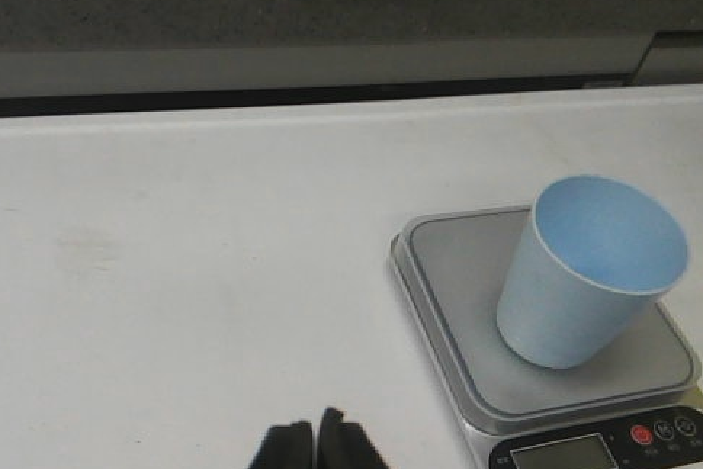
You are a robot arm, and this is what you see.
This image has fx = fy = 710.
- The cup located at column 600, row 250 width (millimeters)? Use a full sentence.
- A grasp on the cup located at column 600, row 250 requires a jaw opening of about 67 millimetres.
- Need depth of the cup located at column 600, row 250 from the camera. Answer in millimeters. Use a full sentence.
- The cup located at column 600, row 250 has a depth from the camera of 378 millimetres.
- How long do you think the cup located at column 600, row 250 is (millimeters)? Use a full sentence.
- The maximum extent of the cup located at column 600, row 250 is roughly 99 millimetres.
